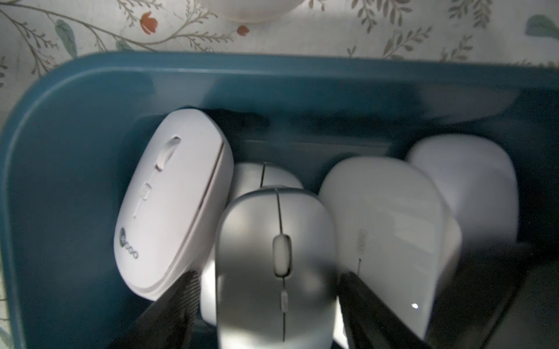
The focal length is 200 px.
Tell me the distance from the viewpoint to pixel (266, 304).
0.083 m
Range to pixel (89, 46)?
0.124 m
Camera distance of pixel (462, 172)?
0.102 m
